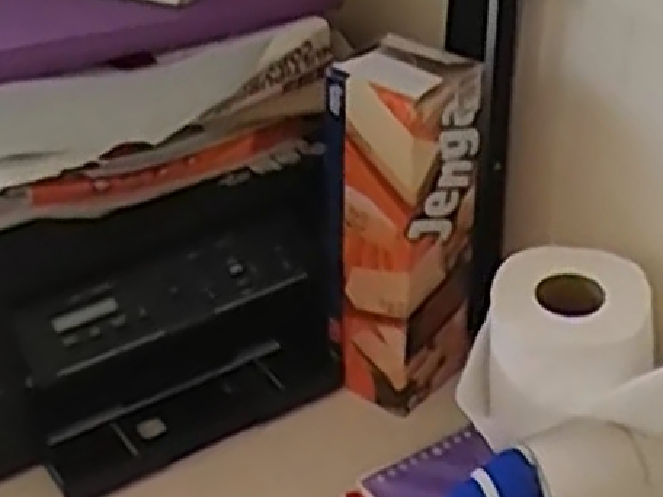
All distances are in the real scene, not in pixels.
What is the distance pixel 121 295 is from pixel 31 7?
0.210 meters

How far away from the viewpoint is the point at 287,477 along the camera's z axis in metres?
0.868

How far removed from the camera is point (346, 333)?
2.830ft

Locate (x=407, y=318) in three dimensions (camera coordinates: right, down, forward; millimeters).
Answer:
(56, 52, 820)

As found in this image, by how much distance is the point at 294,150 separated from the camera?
2.920 ft

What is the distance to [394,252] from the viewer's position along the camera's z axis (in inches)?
30.89

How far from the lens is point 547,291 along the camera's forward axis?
72.7cm

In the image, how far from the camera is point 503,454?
69.6 centimetres

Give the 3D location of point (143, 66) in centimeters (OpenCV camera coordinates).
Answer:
(-13.3, -12.9, 79.5)

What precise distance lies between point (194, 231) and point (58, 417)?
0.560ft

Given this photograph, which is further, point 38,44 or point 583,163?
point 583,163

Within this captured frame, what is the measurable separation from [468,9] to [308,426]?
0.337m

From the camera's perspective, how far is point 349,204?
0.796 meters

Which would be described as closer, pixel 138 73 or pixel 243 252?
pixel 138 73

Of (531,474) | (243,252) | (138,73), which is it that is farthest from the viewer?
(243,252)

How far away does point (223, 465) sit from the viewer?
2.794 ft

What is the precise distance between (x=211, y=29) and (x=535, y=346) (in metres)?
0.333

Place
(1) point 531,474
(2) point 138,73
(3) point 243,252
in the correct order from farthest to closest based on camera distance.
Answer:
(3) point 243,252, (2) point 138,73, (1) point 531,474

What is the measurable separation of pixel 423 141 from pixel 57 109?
0.251 metres

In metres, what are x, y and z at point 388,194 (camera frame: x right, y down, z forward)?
(0.039, -0.037, 0.775)

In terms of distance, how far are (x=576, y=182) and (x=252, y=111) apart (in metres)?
0.243

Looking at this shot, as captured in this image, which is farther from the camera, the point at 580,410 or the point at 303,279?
the point at 303,279

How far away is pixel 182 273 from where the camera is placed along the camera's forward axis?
0.841m
